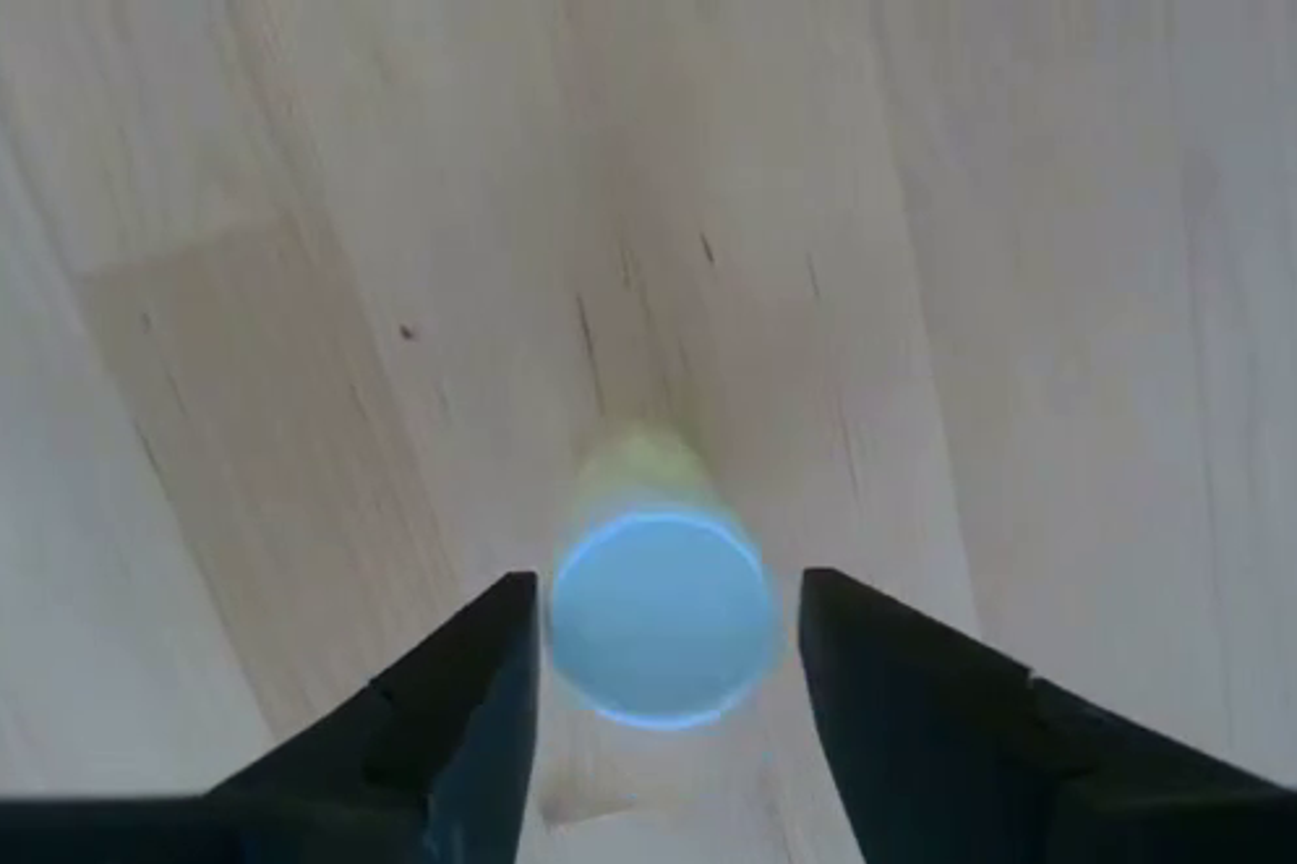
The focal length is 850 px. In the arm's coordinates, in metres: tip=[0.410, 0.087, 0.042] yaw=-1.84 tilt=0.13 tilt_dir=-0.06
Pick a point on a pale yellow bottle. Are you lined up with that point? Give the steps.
Pale yellow bottle: pixel (661, 591)
Going straight down, the gripper lands at: (675, 606)
Gap right in the image: about -0.002 m
Gap up in the image: about 0.006 m
Image right, in the arm's axes = (cos(yaw), sin(yaw)) = (cos(-1.84), sin(-1.84)) = (-0.266, -0.964)
Image up, in the arm's axes = (-sin(yaw), cos(yaw)) = (0.964, -0.266)
Move = gap right * image right + gap up * image up = -0.002 * (-0.266, -0.964) + 0.006 * (0.964, -0.266) = (0.006, 0.000) m
New position = tip + move = (0.410, 0.087) + (0.006, 0.000) = (0.416, 0.087) m
Length of the move = sqrt(0.006^2 + 0.000^2) = 0.006 m
Lined up (within 0.02 m)? 0.006 < 0.02, so yes
